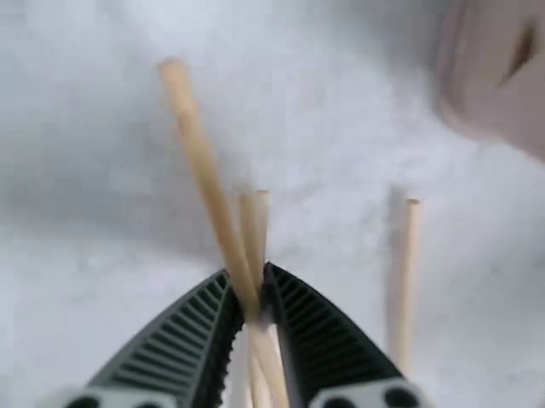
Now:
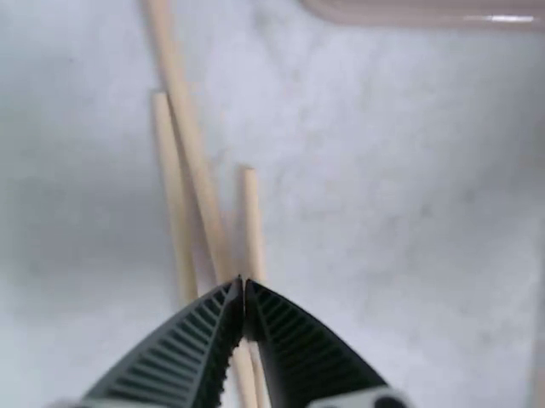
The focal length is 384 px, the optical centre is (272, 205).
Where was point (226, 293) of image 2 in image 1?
on the gripper
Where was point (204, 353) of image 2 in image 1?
on the gripper
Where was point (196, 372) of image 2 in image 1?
on the gripper
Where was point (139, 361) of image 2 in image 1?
on the gripper
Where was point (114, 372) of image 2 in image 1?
on the gripper
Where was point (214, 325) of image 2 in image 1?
on the gripper
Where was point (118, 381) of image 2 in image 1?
on the gripper
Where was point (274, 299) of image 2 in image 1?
on the gripper
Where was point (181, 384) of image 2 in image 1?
on the gripper
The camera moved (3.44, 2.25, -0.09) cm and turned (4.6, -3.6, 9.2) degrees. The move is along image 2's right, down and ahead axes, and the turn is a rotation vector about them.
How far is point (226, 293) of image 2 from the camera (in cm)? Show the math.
In image 1: it moves with the camera, so can't triangulate
Depth ≈ 11.5 cm
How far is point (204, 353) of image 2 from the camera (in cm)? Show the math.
In image 1: it moves with the camera, so can't triangulate
Depth ≈ 9.1 cm
